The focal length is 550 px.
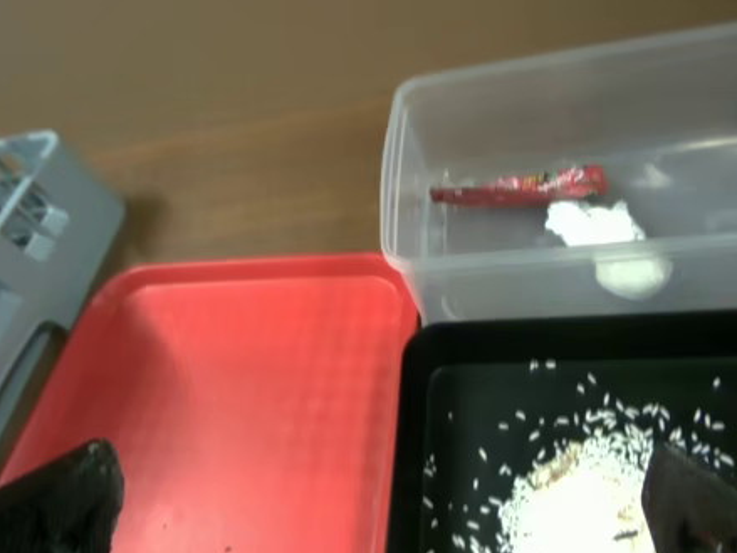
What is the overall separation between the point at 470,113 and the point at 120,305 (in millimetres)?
348

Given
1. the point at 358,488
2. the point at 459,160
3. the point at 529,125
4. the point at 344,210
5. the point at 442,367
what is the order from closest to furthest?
the point at 358,488
the point at 442,367
the point at 529,125
the point at 459,160
the point at 344,210

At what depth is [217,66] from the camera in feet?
1.92

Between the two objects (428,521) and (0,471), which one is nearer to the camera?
(428,521)

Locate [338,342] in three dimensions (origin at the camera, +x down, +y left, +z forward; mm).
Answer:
(49, 22, 412)

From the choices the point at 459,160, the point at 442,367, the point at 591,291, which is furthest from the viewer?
the point at 459,160

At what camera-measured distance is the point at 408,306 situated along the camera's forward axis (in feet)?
1.34

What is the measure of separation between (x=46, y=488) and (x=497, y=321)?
294 millimetres

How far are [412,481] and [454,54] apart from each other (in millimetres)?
429

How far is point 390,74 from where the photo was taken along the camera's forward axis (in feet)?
1.91

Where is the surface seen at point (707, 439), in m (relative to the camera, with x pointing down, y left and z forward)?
(0.093, -0.193, 0.304)

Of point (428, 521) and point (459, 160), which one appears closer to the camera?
point (428, 521)

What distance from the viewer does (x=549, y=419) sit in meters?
0.34

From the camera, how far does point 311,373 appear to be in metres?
0.40

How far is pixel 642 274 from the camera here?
0.29 m

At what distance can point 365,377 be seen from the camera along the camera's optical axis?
38.7cm

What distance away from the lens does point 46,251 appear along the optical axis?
485mm

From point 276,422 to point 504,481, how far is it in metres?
0.16

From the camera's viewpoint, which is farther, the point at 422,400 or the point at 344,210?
the point at 344,210

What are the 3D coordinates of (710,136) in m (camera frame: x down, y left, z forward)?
(-0.110, -0.270, 0.418)

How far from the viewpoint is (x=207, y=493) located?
365 mm

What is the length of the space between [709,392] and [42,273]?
0.52 m

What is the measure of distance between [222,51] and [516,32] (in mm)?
303
